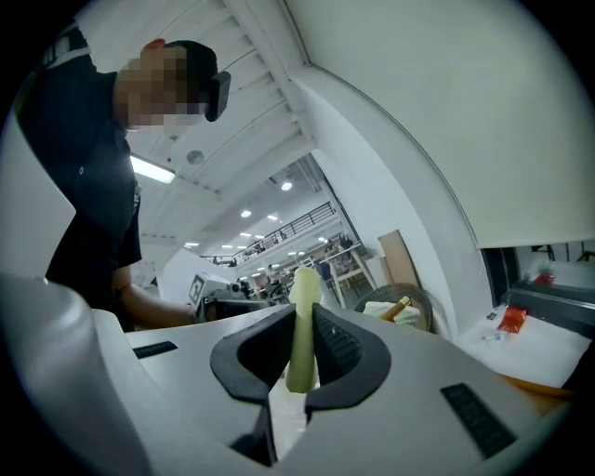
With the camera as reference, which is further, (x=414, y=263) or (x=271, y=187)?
(x=271, y=187)

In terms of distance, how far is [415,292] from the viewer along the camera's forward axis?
2.177 feet

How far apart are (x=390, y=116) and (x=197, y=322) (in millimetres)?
1064

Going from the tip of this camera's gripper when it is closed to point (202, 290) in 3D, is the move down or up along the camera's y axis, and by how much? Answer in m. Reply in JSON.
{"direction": "down", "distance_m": 0.043}

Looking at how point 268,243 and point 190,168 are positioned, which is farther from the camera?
point 268,243

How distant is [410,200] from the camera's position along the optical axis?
507 millimetres

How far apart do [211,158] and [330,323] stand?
2.35m

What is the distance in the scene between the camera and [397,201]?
62.4 cm

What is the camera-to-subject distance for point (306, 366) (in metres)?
0.08

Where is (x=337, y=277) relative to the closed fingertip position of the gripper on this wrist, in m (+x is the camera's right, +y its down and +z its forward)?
(0.442, 0.495, 1.671)

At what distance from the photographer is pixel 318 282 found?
4.27 inches

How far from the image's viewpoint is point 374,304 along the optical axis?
32.83 inches

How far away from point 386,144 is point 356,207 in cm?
127.2

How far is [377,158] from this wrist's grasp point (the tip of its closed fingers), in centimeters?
73.7

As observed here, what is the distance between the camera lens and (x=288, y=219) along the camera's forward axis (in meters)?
4.94

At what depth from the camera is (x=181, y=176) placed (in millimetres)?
1585

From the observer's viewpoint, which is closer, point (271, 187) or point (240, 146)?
point (240, 146)

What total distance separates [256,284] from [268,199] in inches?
116.06

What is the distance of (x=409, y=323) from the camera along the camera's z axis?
0.55 m

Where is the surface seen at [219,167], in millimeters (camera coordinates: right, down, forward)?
(-1301, -1055, 1857)

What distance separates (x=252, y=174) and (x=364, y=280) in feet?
8.73

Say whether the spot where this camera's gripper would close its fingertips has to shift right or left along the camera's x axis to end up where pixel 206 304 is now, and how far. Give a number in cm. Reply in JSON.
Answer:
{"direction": "left", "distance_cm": 15.1}

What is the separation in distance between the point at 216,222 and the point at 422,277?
549.0 centimetres

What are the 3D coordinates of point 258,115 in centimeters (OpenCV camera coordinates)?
(-56.4, -150.6, 139.4)

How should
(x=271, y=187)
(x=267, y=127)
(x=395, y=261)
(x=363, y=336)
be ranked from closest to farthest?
(x=363, y=336), (x=395, y=261), (x=267, y=127), (x=271, y=187)

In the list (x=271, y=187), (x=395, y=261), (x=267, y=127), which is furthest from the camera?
(x=271, y=187)

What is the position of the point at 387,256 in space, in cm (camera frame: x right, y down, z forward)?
(82.8, 20.2, 127.0)
